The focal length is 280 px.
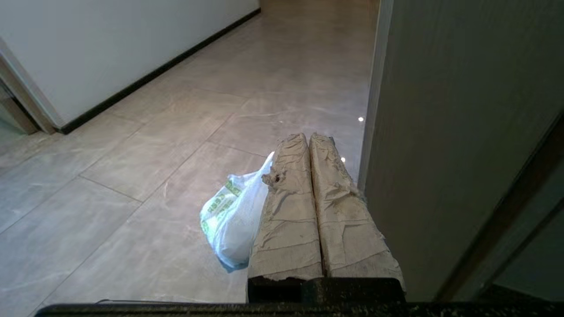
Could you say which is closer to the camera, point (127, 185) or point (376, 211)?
point (376, 211)

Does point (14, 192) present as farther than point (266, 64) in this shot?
No

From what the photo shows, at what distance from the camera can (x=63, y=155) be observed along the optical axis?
1361 millimetres

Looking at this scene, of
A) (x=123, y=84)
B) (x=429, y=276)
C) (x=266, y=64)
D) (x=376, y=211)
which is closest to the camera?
(x=376, y=211)

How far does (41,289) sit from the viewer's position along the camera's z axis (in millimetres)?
872

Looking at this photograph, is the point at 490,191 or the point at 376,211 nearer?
the point at 490,191

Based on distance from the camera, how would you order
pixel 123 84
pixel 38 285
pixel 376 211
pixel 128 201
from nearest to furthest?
pixel 376 211
pixel 38 285
pixel 128 201
pixel 123 84

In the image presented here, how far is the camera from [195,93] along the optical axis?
169.8 cm

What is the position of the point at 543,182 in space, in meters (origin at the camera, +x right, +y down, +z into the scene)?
(0.329, 0.029, 0.355)

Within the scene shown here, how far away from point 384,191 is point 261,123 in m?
1.02

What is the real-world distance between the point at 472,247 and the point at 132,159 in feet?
4.29

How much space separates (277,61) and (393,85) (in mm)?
1706

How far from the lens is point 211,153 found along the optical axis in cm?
128.7

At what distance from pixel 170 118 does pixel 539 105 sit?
4.971 ft

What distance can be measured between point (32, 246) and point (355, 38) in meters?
2.19

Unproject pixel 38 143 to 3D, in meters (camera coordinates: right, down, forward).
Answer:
(-1.256, -0.085, 1.451)

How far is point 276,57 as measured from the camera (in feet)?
6.53

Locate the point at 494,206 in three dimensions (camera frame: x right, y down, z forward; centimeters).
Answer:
(31.0, 6.7, 41.1)

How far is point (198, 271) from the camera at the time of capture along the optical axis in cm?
87.5

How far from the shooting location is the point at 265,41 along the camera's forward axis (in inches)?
87.19

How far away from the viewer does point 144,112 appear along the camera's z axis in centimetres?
159.2

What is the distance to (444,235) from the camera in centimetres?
48.4

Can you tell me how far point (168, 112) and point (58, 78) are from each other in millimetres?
527
